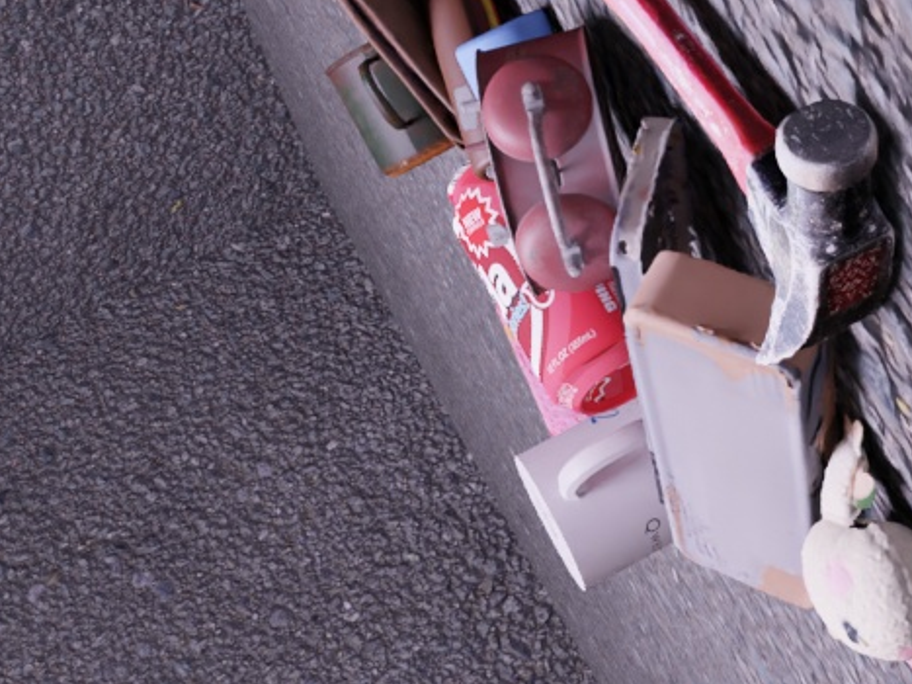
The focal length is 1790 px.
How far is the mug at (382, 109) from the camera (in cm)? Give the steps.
Opposite edges: (336, 59), (424, 163)
Actual size ≈ 8.6 cm
Size in pixels = √((424 − 336)² + (163 − 59)²) = 136 px
Distance = focal length × actual size / size in pixels = 1790 × 8.6 / 136 = 113.2 cm
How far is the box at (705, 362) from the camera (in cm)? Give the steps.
Opposite edges: (677, 120), (767, 594)
Actual size ≈ 20.2 cm
Size in pixels = √((767 − 677)² + (594 − 120)²) = 482 px
Distance = focal length × actual size / size in pixels = 1790 × 20.2 / 482 = 75.0 cm
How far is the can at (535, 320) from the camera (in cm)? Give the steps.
Opposite edges: (469, 169), (590, 418)
Actual size ≈ 14.6 cm
Size in pixels = √((590 − 469)² + (418 − 169)²) = 277 px
Distance = focal length × actual size / size in pixels = 1790 × 14.6 / 277 = 94.3 cm
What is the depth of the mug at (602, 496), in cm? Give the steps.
Opposite edges: (572, 426), (637, 563)
Actual size ≈ 8.3 cm
Size in pixels = √((637 − 572)² + (563 − 426)²) = 152 px
Distance = focal length × actual size / size in pixels = 1790 × 8.3 / 152 = 97.7 cm
